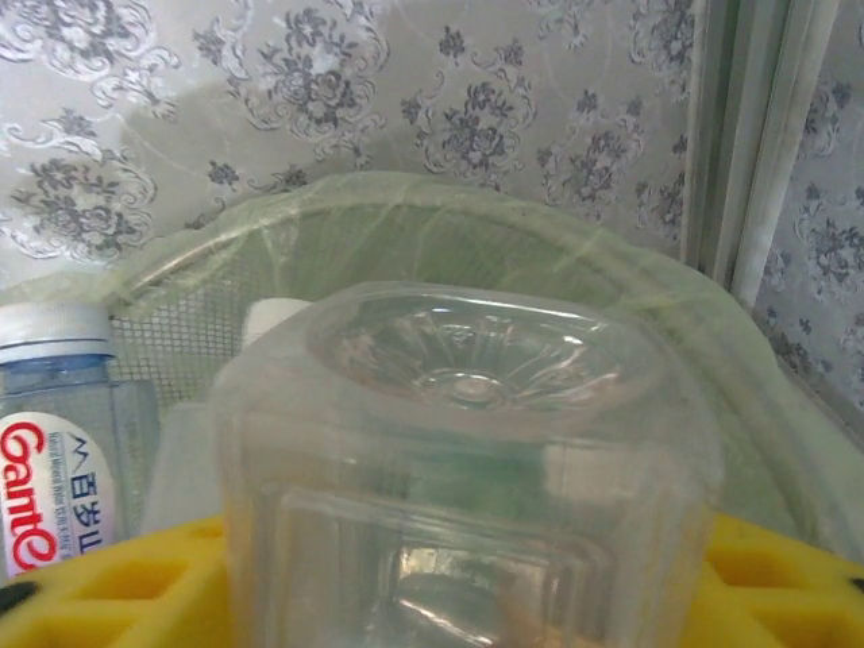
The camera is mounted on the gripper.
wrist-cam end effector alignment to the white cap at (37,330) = Left 4.9 inches, then up 0.0 inches.
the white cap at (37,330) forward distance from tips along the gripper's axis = 3.0 inches.
